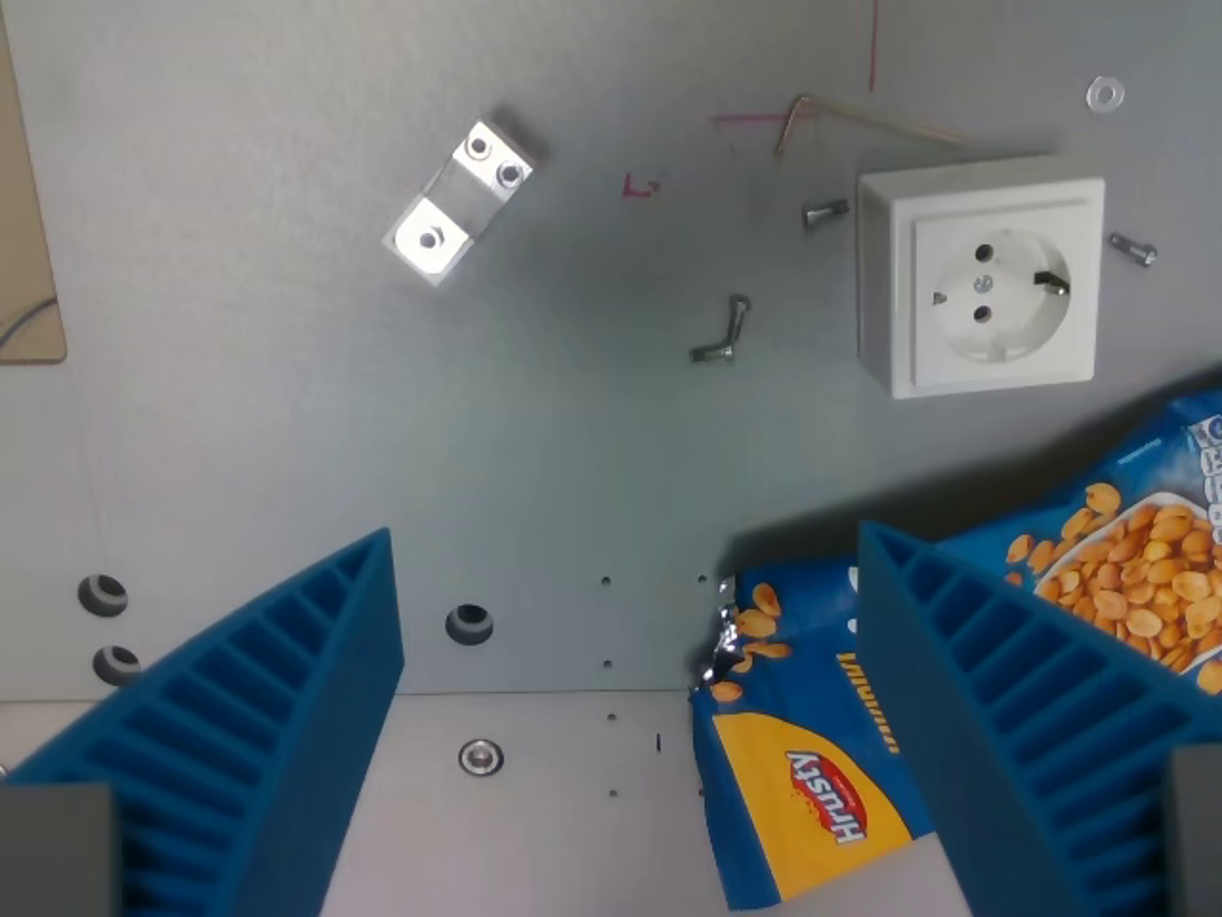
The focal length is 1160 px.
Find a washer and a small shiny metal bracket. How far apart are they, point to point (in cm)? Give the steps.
Washer: pixel (1104, 92), depth: about 38.6 cm
Small shiny metal bracket: pixel (459, 203), depth: about 37.7 cm
Difference across the image: about 21.5 cm
Depth difference = 38.6 - 37.7 = 0.9 cm
Distance = sqrt(difference across the image^2 + depth difference^2) = sqrt(21.5^2 + 0.9^2) = 21.5 cm
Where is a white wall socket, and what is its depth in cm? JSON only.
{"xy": [984, 281], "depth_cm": 36.7}
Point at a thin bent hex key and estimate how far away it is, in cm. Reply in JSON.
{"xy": [923, 130], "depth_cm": 39.0}
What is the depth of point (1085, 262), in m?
0.357
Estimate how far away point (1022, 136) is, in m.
0.391
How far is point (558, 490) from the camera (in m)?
0.444
